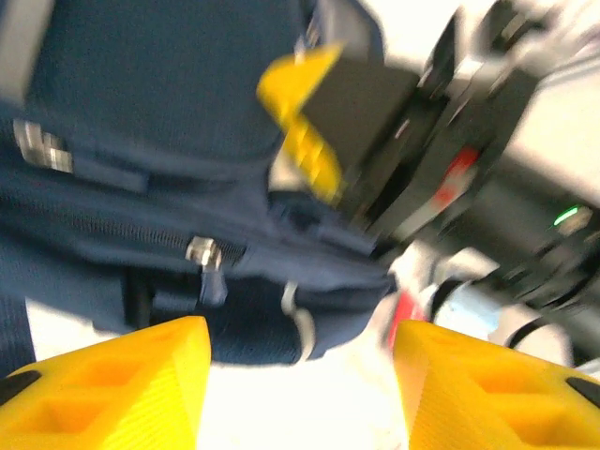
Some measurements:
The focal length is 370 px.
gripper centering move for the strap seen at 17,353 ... left: 15.1cm, then down: 8.2cm
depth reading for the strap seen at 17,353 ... 19.3cm
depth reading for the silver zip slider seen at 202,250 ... 18.1cm
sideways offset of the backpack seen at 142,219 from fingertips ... left: 7.4cm
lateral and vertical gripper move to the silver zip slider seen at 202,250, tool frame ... left: 5.0cm, then down: 2.8cm
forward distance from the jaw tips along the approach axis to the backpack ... 7.8cm
